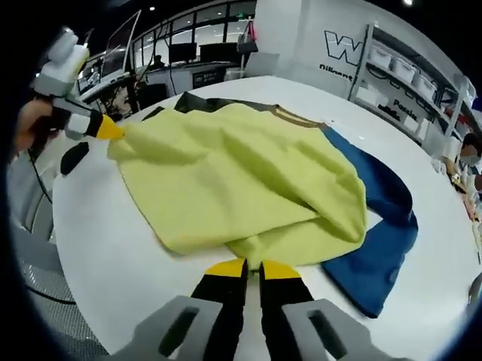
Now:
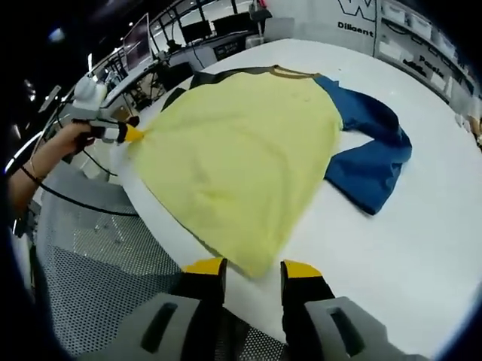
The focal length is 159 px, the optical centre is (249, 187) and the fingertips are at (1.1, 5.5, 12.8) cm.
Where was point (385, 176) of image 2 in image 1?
[391, 269]
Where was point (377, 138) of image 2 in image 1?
[386, 219]
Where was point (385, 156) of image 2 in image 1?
[392, 243]
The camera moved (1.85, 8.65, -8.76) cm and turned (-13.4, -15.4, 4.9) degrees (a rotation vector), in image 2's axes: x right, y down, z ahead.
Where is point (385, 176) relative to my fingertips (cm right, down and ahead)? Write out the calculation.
Match in image 1: (391, 269)
Lens distortion: too large to triangulate
Depth ~ 14.3 cm
Right of the camera ~ 16.8 cm
Down from the camera ~ -1.4 cm
Offset = (right, down, depth) - fingertips = (16.8, -1.4, 14.3) - (1.1, 5.5, 12.8) = (15.7, -6.9, 1.5) cm
If I closed now, would that point be between the fingertips? no
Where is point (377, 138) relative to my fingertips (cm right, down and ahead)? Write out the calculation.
Match in image 1: (386, 219)
Lens distortion: too large to triangulate
Depth ~ 17.7 cm
Right of the camera ~ 19.6 cm
Down from the camera ~ -7.6 cm
Offset = (right, down, depth) - fingertips = (19.6, -7.6, 17.7) - (1.1, 5.5, 12.8) = (18.5, -13.1, 4.9) cm
If I closed now, would that point be between the fingertips? no
